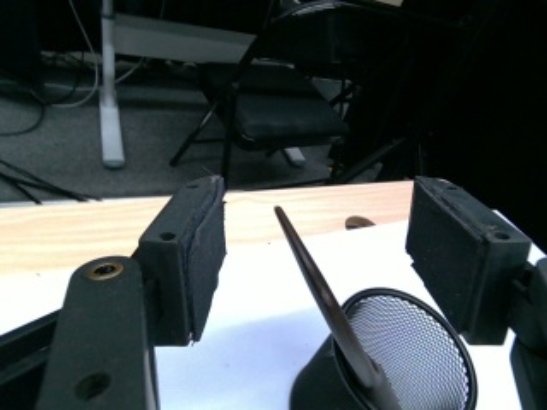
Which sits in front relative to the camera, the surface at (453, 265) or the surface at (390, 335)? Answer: That's the surface at (453, 265).
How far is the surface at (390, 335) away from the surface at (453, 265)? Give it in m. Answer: Somewhere around 0.188 meters.
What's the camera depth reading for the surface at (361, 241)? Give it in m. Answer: I'd estimate 0.420 meters.
